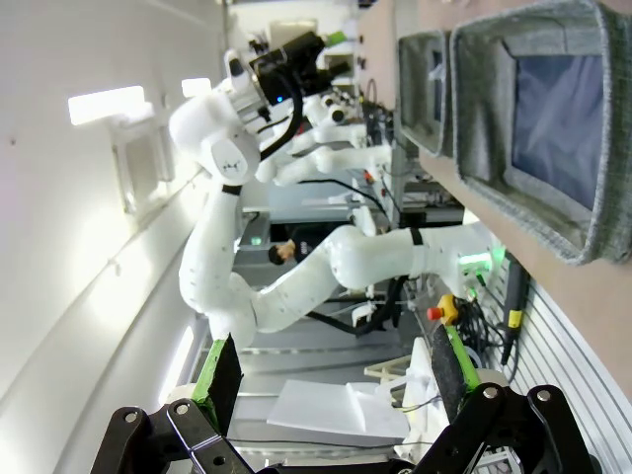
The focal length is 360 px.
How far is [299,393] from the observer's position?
1175 mm

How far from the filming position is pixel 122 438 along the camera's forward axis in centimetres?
8.4

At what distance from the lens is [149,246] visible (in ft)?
9.285

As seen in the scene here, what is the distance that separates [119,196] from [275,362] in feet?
7.669

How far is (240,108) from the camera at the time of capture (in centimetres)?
56.9

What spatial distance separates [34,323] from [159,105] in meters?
2.398

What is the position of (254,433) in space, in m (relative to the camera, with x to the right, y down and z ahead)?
(-0.543, 1.696, 2.971)

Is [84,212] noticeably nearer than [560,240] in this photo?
No

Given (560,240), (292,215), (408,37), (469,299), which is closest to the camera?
(560,240)

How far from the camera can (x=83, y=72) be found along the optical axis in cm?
185.8

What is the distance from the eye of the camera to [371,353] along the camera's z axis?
379.0 cm

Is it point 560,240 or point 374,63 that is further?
point 374,63

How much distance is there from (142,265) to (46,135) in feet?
4.446

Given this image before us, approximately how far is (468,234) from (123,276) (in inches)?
93.18

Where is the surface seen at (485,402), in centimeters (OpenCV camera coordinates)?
(4.8, 4.4, 8.7)

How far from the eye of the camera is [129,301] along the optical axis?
2426 millimetres

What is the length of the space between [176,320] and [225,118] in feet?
10.062

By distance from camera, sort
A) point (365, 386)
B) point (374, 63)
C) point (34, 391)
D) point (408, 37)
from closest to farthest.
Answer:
point (408, 37) → point (365, 386) → point (34, 391) → point (374, 63)

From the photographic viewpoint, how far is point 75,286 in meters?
1.827

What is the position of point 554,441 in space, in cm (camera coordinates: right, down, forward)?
(6.2, 5.0, 6.9)

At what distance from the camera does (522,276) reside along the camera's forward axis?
645 millimetres

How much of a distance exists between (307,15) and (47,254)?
5.430m

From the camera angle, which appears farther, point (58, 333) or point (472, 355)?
point (58, 333)
